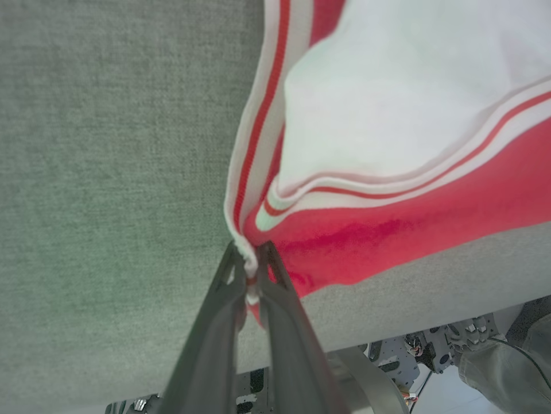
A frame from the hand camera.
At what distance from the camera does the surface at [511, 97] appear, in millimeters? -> 120 millimeters
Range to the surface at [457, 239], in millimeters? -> 157 millimeters
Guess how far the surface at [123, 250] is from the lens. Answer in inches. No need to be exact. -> 4 inches
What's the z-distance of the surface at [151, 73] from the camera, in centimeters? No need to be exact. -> 8 centimeters
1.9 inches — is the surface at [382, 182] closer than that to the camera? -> No
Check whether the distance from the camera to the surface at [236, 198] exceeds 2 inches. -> Yes
